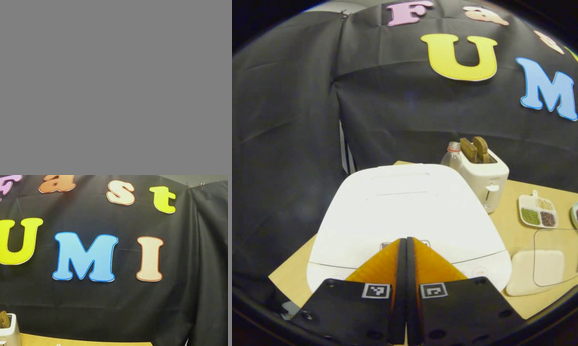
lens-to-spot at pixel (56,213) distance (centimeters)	79.5
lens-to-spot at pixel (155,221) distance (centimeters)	93.7
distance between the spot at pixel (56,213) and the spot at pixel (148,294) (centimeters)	78.2
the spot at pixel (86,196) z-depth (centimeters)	84.7
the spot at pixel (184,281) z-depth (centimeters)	92.4
